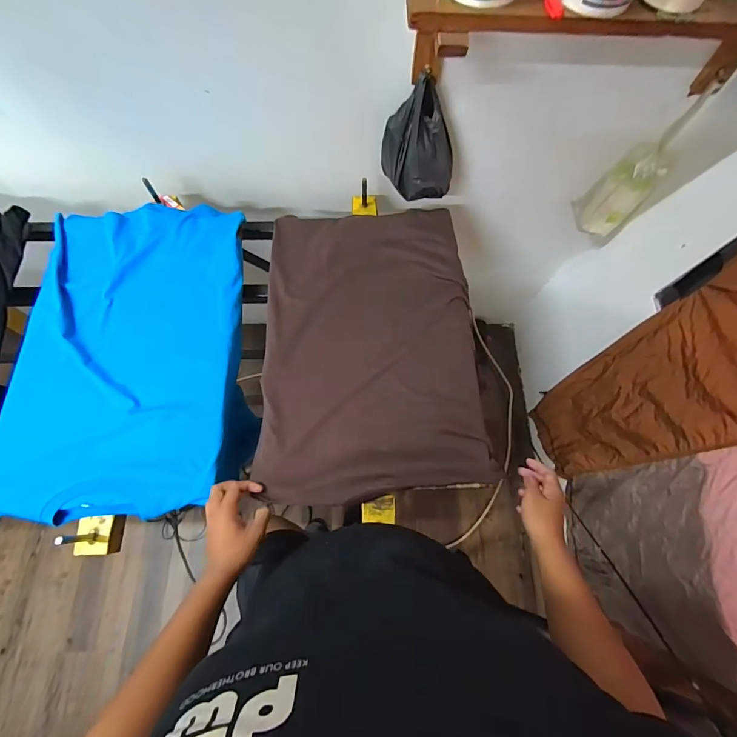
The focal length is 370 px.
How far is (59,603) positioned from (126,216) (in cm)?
136.1

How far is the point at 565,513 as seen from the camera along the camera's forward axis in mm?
1256

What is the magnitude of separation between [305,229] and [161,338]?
1.287 feet

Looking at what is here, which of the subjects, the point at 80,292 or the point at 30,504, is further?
the point at 80,292

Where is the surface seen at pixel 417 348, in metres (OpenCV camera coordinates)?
(0.097, -0.040, 0.739)

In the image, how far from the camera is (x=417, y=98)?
70.0 cm

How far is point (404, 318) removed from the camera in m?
0.75

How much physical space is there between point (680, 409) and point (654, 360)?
0.420 ft

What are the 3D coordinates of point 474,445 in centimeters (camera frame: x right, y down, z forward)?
(18.9, 13.7, 66.0)

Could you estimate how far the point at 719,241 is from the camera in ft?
2.41

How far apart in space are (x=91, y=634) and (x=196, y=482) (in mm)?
1135

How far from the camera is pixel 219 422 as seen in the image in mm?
685

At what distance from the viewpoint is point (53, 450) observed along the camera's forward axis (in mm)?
639

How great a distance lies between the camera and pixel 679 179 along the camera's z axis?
83.5 cm

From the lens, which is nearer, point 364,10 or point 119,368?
point 119,368

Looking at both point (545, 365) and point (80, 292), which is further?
point (545, 365)

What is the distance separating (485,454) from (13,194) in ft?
4.49

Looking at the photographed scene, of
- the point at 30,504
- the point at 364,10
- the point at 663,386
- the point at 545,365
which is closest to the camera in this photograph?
the point at 30,504

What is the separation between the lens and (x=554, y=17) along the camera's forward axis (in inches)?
18.15

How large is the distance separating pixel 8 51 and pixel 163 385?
78.3 centimetres

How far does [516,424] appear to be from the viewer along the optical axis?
1.58m

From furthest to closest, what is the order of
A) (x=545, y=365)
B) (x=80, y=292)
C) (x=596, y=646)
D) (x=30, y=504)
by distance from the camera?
(x=545, y=365) → (x=80, y=292) → (x=30, y=504) → (x=596, y=646)

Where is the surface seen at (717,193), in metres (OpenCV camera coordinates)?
(0.693, -0.347, 0.738)
